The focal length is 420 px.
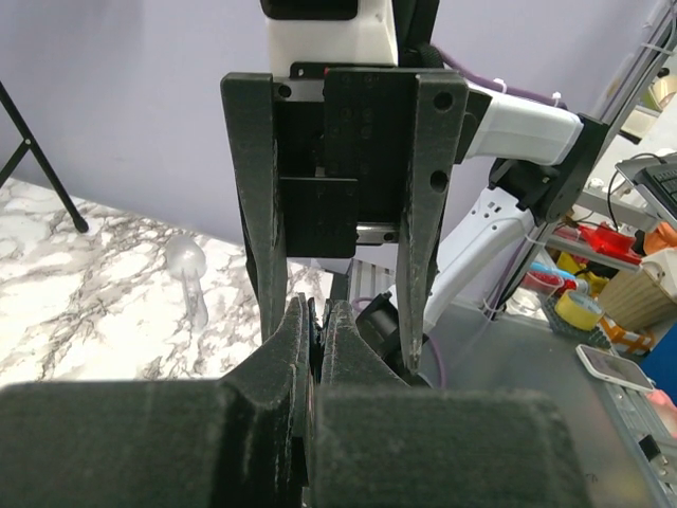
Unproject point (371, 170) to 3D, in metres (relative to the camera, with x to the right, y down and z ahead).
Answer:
(0.015, -0.044, 0.205)

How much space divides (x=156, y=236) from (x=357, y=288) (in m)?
0.377

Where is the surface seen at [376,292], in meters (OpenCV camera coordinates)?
(0.066, 0.064, 0.790)

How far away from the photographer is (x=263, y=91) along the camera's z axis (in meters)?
0.170

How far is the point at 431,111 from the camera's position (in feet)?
0.566

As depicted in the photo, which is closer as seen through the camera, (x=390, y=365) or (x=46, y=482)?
(x=46, y=482)

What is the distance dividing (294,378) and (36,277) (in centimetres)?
65.8

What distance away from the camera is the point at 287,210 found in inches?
8.50

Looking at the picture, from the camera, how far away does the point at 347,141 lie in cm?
19.6

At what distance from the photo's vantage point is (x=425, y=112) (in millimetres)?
173

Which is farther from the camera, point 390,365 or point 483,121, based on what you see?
point 390,365

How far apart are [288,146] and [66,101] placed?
28.23 inches

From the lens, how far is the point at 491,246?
499 millimetres

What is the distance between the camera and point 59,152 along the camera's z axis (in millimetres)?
768

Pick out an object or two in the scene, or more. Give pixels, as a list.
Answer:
- clear scoop (191,273)

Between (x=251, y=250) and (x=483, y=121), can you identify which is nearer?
(x=251, y=250)

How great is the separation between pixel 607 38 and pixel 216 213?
0.706 meters

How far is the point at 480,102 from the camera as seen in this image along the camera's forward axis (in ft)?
1.011
